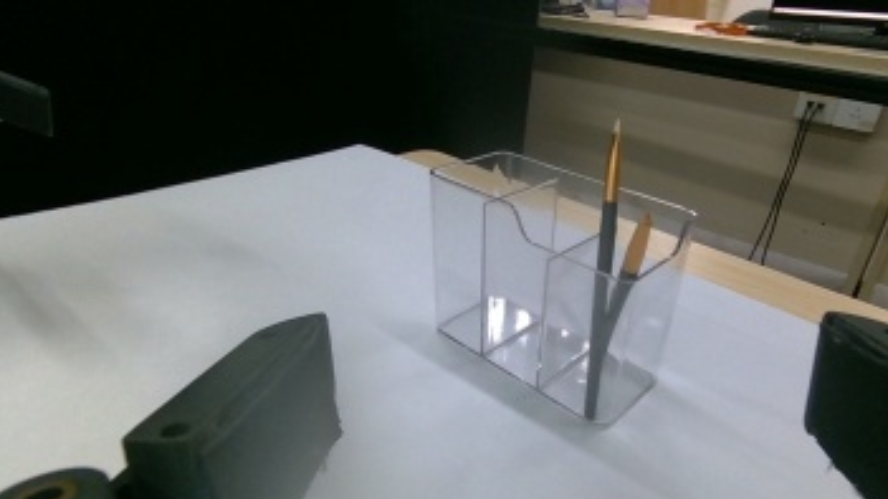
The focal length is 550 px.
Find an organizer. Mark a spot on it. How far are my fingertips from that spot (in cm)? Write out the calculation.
Where the fingertips would meet: pixel (565, 344), depth ≈ 11.2 cm
Organizer: pixel (522, 284), depth ≈ 26.7 cm
Ahead = object depth - fingertip depth = 26.7 - 11.2 = 15.5 cm
Right of the fingertips ≈ -0.8 cm
Down from the fingertips ≈ -1.7 cm
Straight-line distance = sqrt(ahead^2 + right^2 + down^2) = sqrt(15.5^2 + (-0.8)^2 + (-1.7)^2) = 15.6 cm
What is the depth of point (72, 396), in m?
0.270
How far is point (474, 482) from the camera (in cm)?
23.9
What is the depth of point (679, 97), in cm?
144.7
